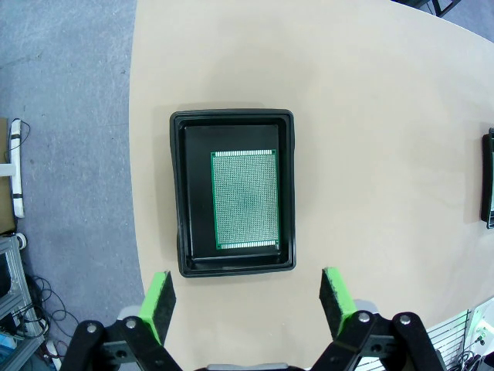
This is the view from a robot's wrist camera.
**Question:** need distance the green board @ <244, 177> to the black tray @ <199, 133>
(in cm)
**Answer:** Somewhere around 7.6cm.

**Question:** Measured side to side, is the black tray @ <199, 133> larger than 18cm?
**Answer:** no

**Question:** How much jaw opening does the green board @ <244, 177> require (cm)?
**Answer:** roughly 7.9cm

